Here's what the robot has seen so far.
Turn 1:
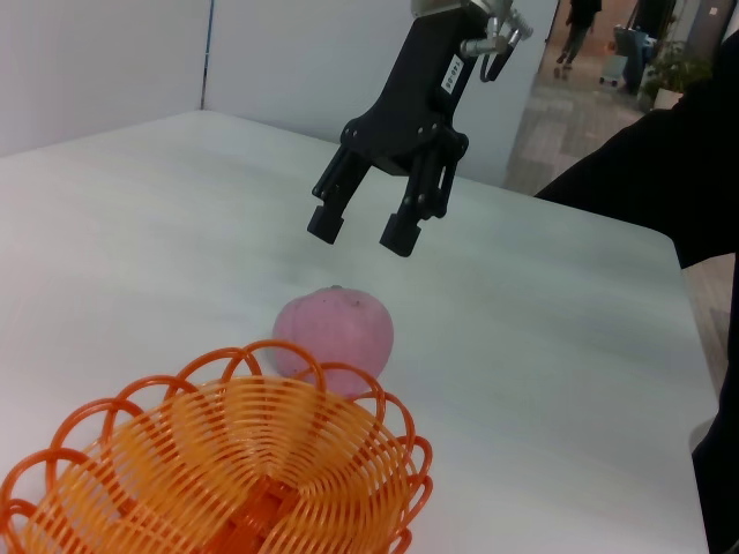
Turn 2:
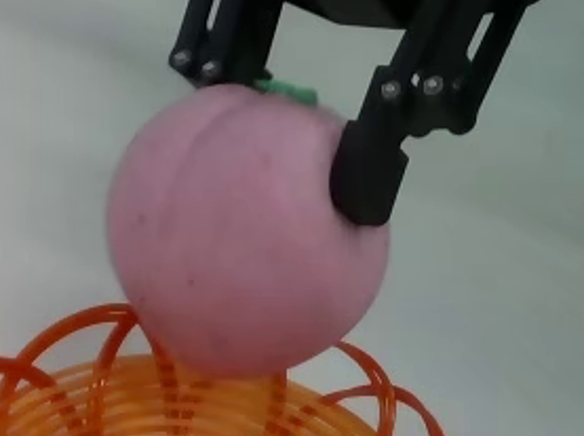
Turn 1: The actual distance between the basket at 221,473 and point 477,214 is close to nineteen inches.
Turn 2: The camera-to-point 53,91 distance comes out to twenty-two inches.
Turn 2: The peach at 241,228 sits ten inches from the camera.
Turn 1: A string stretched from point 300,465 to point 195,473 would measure two inches.
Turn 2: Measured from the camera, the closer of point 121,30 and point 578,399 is point 578,399.
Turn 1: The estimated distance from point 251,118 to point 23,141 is thirteen inches.
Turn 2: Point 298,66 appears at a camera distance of twenty-four inches.
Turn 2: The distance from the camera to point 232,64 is twelve inches.
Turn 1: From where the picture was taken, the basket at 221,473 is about twelve inches away.
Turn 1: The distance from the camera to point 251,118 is thirty-five inches.
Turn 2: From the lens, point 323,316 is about ten inches away.
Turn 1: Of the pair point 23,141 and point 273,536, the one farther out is point 23,141.
